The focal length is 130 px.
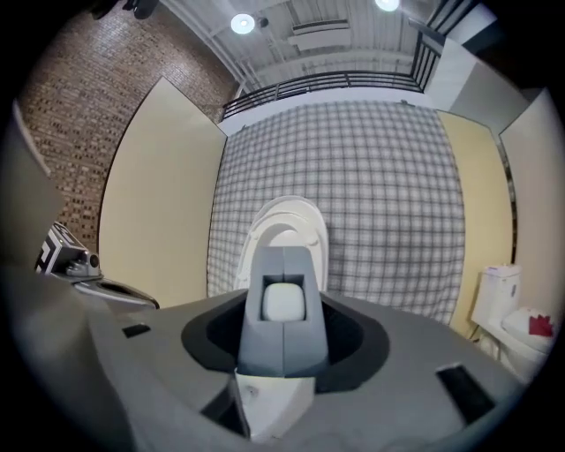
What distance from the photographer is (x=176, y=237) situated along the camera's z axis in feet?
2.805

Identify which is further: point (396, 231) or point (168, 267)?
point (168, 267)

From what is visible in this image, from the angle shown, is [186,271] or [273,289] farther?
[186,271]

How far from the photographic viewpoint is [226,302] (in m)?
0.073

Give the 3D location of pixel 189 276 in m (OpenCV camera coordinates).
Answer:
(-0.808, 0.455, 0.947)

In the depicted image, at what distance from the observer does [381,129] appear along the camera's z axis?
62.0 centimetres

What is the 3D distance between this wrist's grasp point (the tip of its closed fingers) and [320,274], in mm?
377

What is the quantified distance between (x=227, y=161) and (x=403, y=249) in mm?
1503

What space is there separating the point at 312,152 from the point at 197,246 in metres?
1.173

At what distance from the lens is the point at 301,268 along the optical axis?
94mm

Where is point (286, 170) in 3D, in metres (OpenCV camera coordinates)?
(0.014, -0.341, 0.827)

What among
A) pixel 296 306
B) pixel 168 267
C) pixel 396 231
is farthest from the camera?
pixel 168 267

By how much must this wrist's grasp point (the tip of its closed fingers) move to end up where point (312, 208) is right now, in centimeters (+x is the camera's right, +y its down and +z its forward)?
(12.0, -11.3, 42.8)

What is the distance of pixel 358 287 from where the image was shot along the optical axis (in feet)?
1.996

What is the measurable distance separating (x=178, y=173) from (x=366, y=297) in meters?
1.492

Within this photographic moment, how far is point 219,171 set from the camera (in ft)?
3.931

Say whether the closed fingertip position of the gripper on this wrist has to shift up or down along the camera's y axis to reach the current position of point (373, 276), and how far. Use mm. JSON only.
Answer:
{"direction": "down", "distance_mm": 225}

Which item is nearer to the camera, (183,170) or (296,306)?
(296,306)

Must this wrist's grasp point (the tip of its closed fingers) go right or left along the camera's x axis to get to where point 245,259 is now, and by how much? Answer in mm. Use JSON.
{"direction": "left", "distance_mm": 160}

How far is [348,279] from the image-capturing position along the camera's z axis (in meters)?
0.632

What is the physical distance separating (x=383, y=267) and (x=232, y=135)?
5.535 ft

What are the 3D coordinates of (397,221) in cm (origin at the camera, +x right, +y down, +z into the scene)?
(59.3, -1.2, 57.2)

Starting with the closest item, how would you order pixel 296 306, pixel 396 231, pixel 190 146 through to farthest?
pixel 296 306 → pixel 396 231 → pixel 190 146

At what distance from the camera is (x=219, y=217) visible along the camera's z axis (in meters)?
1.105

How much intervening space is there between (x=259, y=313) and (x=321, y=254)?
1.359 feet

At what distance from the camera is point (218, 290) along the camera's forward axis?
3.347 feet

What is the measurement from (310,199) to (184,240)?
101.1cm
